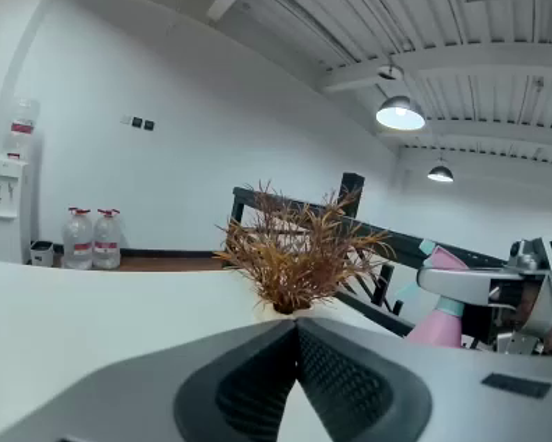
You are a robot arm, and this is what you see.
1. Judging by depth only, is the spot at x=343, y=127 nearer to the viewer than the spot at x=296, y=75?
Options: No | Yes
No
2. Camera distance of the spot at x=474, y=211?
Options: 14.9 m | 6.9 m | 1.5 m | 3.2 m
3.2 m
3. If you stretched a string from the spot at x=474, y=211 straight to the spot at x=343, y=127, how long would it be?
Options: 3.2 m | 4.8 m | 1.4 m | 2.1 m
3.2 m
